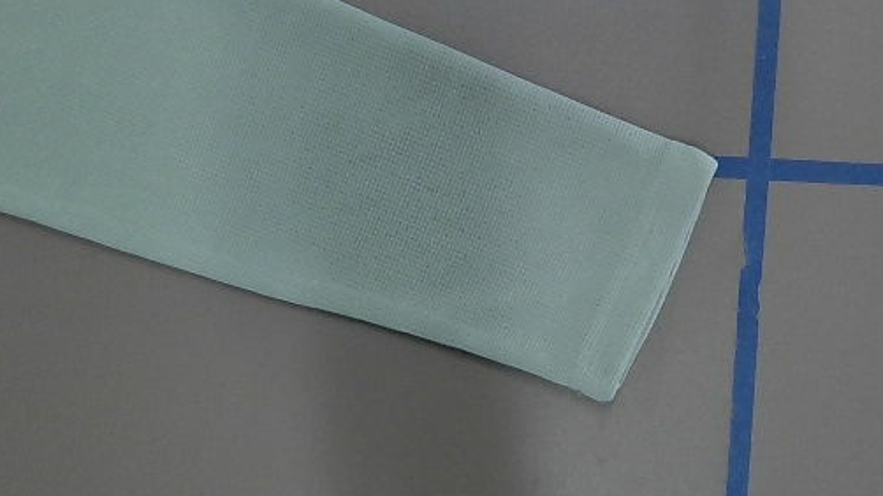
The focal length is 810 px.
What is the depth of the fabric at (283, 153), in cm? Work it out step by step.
Physical span ≈ 14.2 cm
Edge pixels: (228, 283), (348, 5)
Span in the image = √((348 - 228)² + (283 - 5)²) = 303 px
Distance from the camera = focal length × physical span / span in the image = 810 × 14.2 / 303 = 38.0 cm
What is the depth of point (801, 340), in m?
0.374
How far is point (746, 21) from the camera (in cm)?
37.0
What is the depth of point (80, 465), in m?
0.389
